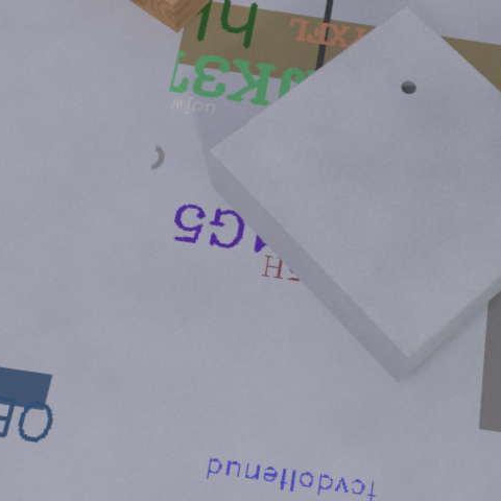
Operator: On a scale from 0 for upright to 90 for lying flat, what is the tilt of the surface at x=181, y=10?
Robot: ~0 deg
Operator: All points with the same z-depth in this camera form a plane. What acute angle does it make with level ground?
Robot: ~23 deg
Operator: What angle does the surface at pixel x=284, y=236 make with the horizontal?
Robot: ~89 deg
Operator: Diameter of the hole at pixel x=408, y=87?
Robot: ~0.4 centimetres
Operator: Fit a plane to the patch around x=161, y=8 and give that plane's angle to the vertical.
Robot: ~0 deg
